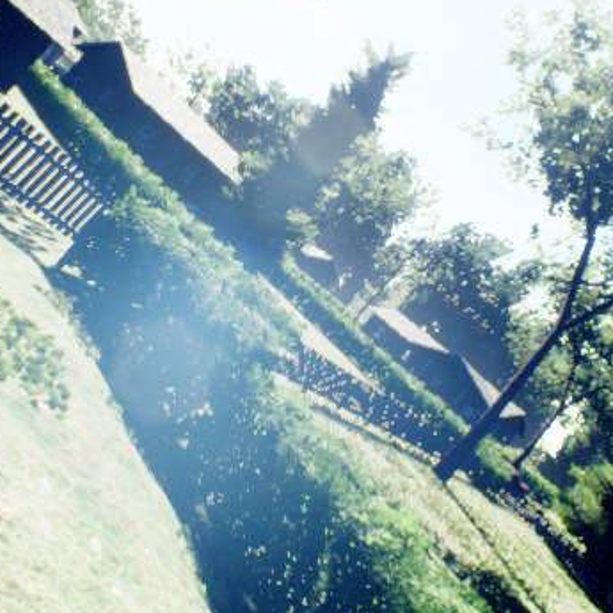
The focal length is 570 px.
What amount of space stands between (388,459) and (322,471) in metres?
14.6

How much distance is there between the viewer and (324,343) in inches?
1546

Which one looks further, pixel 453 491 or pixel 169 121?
pixel 169 121

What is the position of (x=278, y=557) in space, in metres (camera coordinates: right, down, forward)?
(-0.34, 2.60, 6.39)

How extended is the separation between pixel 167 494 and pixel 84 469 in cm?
298

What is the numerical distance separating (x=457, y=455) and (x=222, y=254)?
1405 cm

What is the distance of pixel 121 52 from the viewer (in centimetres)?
3791

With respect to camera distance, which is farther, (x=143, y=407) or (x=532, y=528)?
(x=532, y=528)

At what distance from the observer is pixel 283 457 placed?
22.0 feet

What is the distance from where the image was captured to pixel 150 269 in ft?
31.3

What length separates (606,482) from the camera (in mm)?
33468

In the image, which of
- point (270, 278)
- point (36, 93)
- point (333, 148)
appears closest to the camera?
point (36, 93)

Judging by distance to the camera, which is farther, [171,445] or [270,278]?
[270,278]

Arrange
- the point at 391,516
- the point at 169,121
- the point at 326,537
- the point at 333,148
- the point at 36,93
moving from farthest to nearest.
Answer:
1. the point at 333,148
2. the point at 169,121
3. the point at 36,93
4. the point at 391,516
5. the point at 326,537

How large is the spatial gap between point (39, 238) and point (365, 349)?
34061 millimetres

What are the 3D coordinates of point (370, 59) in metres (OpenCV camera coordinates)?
(4.73, -18.82, 41.63)

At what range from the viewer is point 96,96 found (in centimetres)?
3722

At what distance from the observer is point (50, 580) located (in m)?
2.45

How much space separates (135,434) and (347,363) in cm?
3297

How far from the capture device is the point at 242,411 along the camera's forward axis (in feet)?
26.3

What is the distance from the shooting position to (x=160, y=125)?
37.5m

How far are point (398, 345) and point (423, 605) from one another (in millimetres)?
71163

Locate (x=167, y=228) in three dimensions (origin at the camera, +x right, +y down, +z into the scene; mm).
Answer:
(-2475, -1406, 9749)
